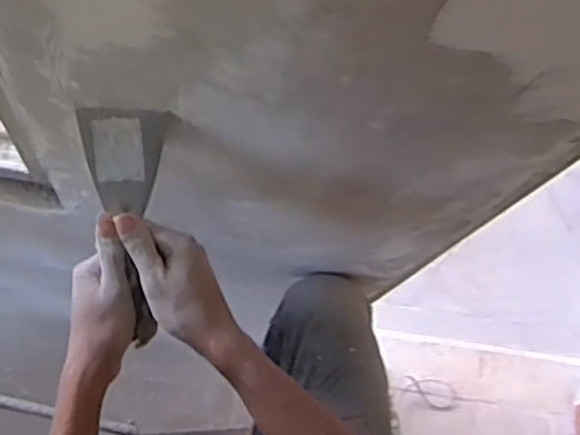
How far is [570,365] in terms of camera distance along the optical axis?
1.687 metres

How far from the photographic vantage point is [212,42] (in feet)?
1.430

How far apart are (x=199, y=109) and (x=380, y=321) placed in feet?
4.498

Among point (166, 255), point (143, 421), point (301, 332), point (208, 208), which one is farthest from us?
point (143, 421)

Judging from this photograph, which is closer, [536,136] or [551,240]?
[536,136]

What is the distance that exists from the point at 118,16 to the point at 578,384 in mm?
1558

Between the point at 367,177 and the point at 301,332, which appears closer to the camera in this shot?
the point at 367,177

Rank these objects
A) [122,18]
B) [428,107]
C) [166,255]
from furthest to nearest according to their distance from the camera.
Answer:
1. [166,255]
2. [428,107]
3. [122,18]

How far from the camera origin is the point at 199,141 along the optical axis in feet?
1.905

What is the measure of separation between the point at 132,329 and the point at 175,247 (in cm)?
7.4

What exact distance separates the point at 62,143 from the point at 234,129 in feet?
0.527

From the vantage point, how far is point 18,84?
50.1cm

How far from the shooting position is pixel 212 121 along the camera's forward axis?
0.538m

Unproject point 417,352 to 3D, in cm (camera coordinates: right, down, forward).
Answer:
(28.7, 31.2, 168.8)

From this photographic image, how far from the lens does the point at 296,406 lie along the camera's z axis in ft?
1.742

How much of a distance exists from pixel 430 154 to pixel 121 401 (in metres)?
1.243

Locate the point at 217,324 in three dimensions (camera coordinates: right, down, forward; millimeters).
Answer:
(-55, 82, 537)

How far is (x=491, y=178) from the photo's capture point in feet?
1.946

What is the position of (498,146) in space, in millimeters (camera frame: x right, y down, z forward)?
(145, -50, 542)

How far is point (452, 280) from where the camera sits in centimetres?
185.3

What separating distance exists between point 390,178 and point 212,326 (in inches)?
7.85

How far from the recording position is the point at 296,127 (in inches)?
21.41

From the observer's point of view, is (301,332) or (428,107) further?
(301,332)
